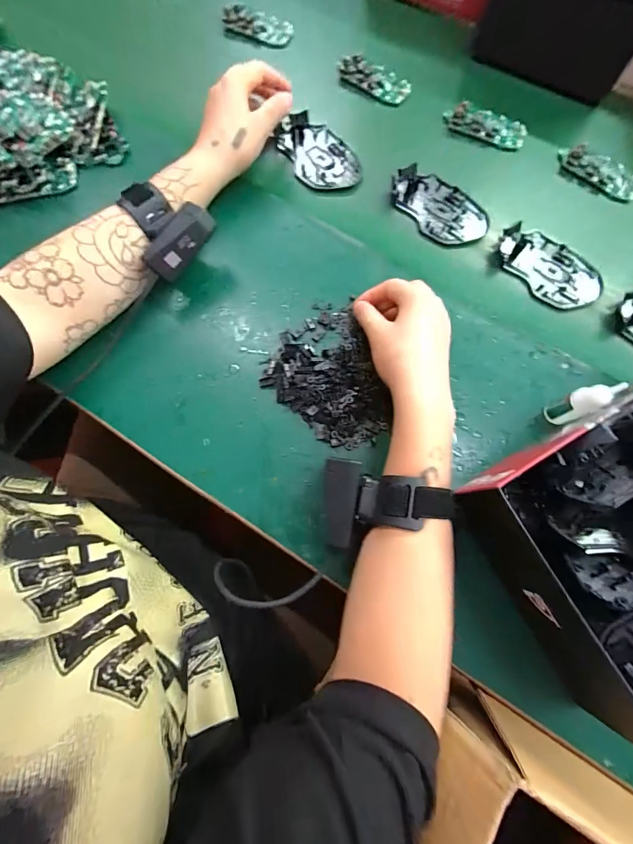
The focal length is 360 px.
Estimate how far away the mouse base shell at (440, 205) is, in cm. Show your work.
Opposite edges: (390, 182), (485, 236)
Physical span ≈ 12.1 cm
Span in pixels = √((485 − 390)² + (236 − 182)²) = 109 px
Distance from the camera = focal length × physical span ÷ span in pixels = 360 × 12.1 ÷ 109 = 40.0 cm
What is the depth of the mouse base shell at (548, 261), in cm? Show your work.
Opposite edges: (500, 235), (593, 303)
Physical span ≈ 12.2 cm
Span in pixels = √((593 − 500)² + (303 − 235)²) = 115 px
Distance from the camera = focal length × physical span ÷ span in pixels = 360 × 12.2 ÷ 115 = 38.2 cm
